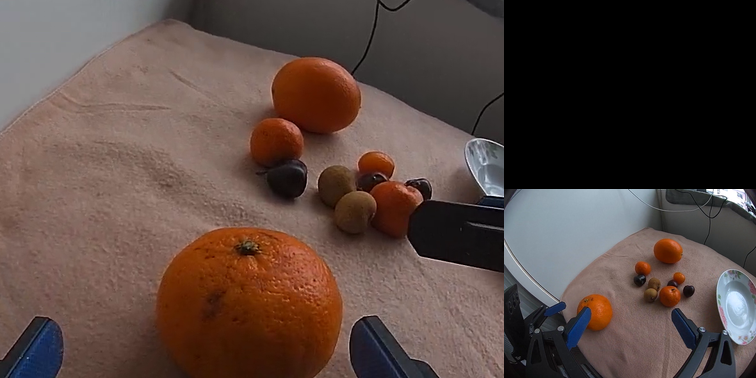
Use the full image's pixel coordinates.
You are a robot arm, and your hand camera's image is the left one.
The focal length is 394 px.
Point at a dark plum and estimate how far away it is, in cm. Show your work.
Position in the image: (287, 178)
Endpoints: (269, 188), (307, 171)
Span in the image = sqrt((307 - 269)**2 + (188 - 171)**2) = 42 px
True span ~ 2.7 cm
Distance from the camera = focal length * true span / span in the image = 394 * 2.7 / 42 = 25.3 cm
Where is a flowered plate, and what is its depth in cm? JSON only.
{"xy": [502, 174], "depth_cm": 33.2}
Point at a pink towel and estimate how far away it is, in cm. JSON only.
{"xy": [61, 229], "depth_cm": 19.5}
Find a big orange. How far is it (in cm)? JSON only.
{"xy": [248, 310], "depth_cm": 12.4}
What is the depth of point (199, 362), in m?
0.128
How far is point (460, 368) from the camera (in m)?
0.176
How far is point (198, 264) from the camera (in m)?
0.137
